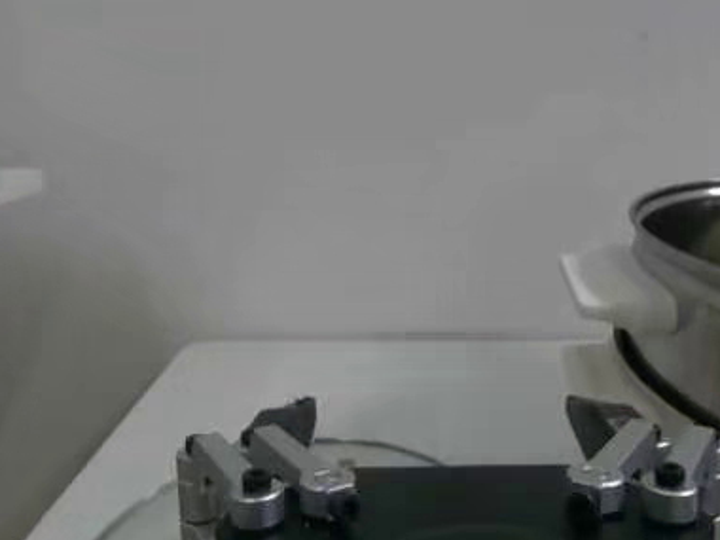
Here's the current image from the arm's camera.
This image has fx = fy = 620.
Of the spot at pixel <487, 237> and the spot at pixel <660, 203>, which sits deeper in the scene?
A) the spot at pixel <660, 203> B) the spot at pixel <487, 237>
-> B) the spot at pixel <487, 237>
What is the Euclidean distance between the spot at pixel <42, 226> and the spot at pixel <487, 237>?
A) 0.287 meters B) 0.841 meters C) 0.491 meters D) 0.167 meters
-> C) 0.491 meters
Let me check the distance from the spot at pixel <497, 203> to the spot at pixel <279, 78>.
A) 0.259 meters B) 0.521 meters C) 0.129 meters D) 1.048 meters
-> A) 0.259 meters
Quick sanity check: the spot at pixel <103, 59> more than 1 meter out from the camera?
A) Yes B) No
-> B) No
Give the depth of the spot at pixel <497, 203> relative to the camera.
A) 0.654 meters B) 1.011 meters
-> A) 0.654 meters
Is the spot at pixel <23, 165> out past 0.4 meters from the camera?
A) Yes B) No
-> A) Yes
